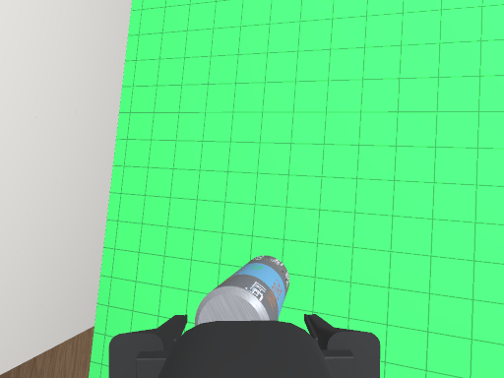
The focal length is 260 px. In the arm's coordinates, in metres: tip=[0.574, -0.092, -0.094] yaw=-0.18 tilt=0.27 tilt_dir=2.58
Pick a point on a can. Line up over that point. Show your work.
Can: pixel (248, 293)
Where the gripper would land: (246, 316)
Error right in the image ≈ 0.001 m
Error up in the image ≈ 0.013 m
Image right, in the arm's axes = (cos(yaw), sin(yaw)) = (cos(-0.18), sin(-0.18)) = (0.984, -0.179)
Image up, in the arm's axes = (-sin(yaw), cos(yaw)) = (0.179, 0.984)
Move = error right * image right + error up * image up = 0.001 * (0.984, -0.179) + 0.013 * (0.179, 0.984) = (0.003, 0.013) m
New position = tip + move = (0.574, -0.092) + (0.003, 0.013) = (0.577, -0.079) m
Length of the move = sqrt(0.003^2 + 0.013^2) = 0.013 m
Lined up already (within 0.02 m)? 0.013 < 0.02, so yes
